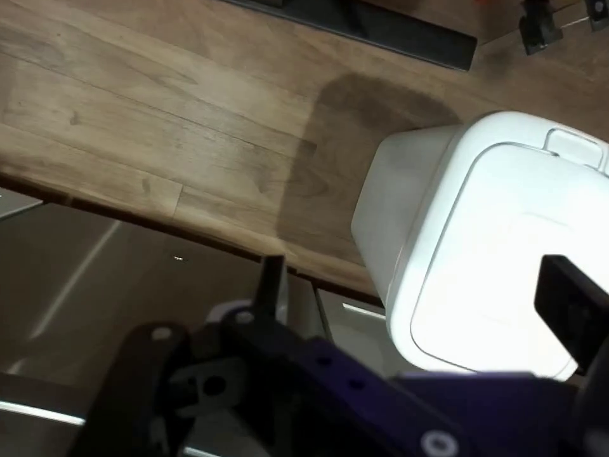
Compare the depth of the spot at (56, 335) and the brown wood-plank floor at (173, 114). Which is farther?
The brown wood-plank floor at (173, 114), I'd say.

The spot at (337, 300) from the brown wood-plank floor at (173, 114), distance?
Straight line: 0.591 metres.

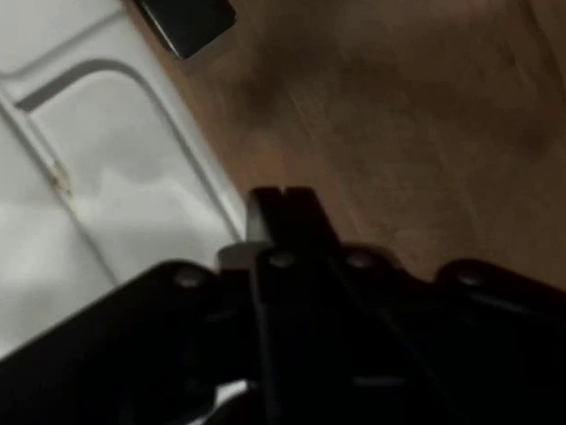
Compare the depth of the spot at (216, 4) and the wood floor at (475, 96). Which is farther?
The wood floor at (475, 96), I'd say.

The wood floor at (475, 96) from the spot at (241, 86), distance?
Straight line: 0.324 metres.

